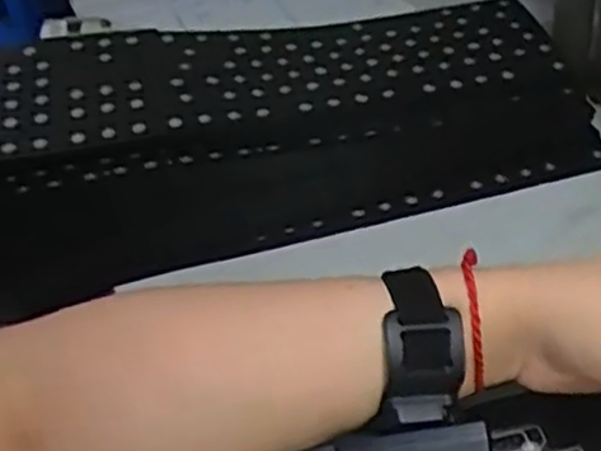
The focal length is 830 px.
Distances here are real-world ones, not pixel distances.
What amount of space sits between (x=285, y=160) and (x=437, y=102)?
0.370 feet

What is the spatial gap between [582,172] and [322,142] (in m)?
0.18

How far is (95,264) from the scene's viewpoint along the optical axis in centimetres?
54.9

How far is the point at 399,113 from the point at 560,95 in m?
0.12

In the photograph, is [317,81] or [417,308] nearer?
[417,308]

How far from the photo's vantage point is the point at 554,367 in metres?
0.37

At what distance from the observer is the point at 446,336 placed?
36.4cm

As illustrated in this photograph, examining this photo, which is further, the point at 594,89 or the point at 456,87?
the point at 594,89

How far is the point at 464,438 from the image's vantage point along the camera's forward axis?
361 millimetres

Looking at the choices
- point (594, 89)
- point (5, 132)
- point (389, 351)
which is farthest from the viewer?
point (594, 89)

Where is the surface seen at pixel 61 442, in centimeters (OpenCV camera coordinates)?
(-10.2, 9.3, 36.9)

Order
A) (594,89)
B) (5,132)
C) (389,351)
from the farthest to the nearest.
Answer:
(594,89) → (5,132) → (389,351)

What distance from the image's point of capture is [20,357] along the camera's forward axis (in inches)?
14.59

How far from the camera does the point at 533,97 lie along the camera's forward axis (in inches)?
22.56

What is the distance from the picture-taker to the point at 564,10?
67.7cm

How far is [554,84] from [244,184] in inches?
8.96

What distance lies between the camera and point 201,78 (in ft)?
1.87

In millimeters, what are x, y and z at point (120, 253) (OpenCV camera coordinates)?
(-116, 18, 551)

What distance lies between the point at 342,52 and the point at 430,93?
0.08m

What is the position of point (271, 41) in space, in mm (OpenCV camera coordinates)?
(-21, -136, 618)

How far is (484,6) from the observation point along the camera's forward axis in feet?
2.13

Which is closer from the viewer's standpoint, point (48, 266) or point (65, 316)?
point (65, 316)

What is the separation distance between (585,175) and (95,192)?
12.99 inches
